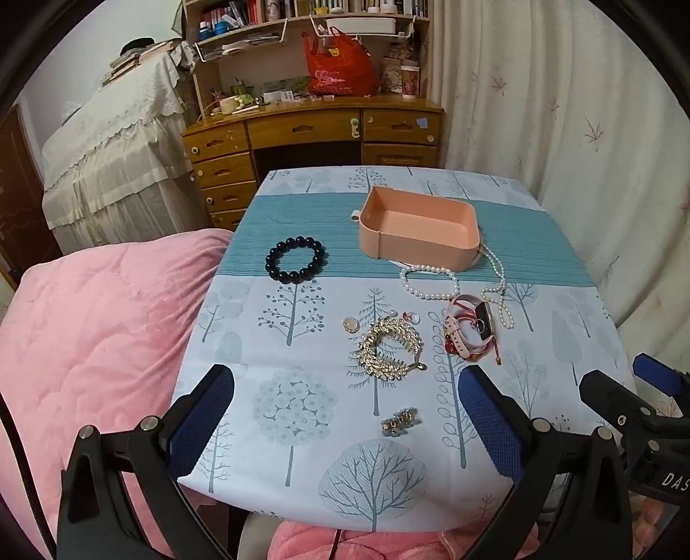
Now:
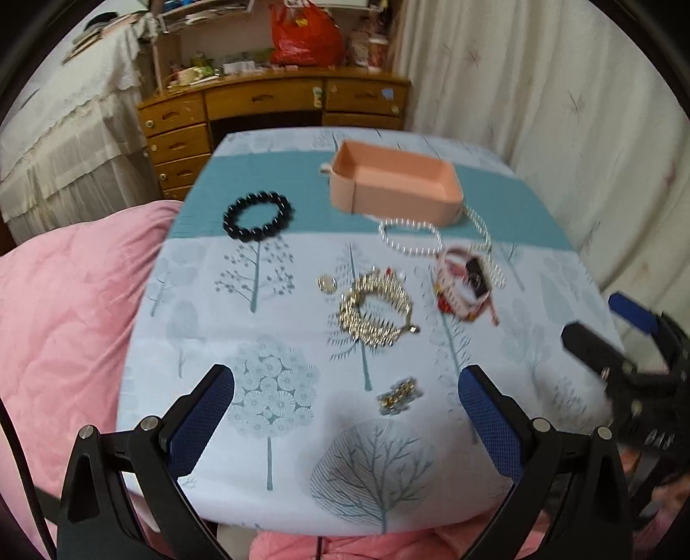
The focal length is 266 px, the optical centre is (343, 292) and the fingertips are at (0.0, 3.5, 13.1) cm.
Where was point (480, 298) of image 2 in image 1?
[484, 341]
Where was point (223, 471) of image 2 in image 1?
[251, 468]
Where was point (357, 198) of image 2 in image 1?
[382, 246]
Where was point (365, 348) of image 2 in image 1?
[377, 380]
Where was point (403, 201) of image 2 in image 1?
[424, 248]
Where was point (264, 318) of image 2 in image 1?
[297, 351]
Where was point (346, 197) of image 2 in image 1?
[373, 244]
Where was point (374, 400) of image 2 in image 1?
[379, 423]
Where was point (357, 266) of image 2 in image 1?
[378, 309]
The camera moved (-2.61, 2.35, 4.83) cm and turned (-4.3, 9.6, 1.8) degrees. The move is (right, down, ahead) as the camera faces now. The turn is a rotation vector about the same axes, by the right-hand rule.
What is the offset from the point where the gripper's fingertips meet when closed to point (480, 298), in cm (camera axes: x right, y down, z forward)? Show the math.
Match in image 1: (484, 341)
Lens distortion: too large to triangulate
Depth ≈ 25.7 cm
Right of the camera ≈ 14.6 cm
Down from the camera ≈ 0.7 cm
From the fingertips = (right, down, depth) - fingertips = (14.6, 0.7, 25.7) - (0.0, 3.5, 13.1) = (14.6, -2.8, 12.6) cm
Is that point where the fingertips would close? no
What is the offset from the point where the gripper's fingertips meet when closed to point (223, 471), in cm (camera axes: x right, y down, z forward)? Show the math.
Match in image 1: (251, 468)
Lens distortion: too large to triangulate
Depth ≈ 15.6 cm
Right of the camera ≈ -9.3 cm
Down from the camera ≈ 13.9 cm
From the fingertips = (right, down, depth) - fingertips = (-9.3, 13.9, 15.6) - (0.0, 3.5, 13.1) = (-9.3, 10.4, 2.5) cm
Is that point where the fingertips would close? no
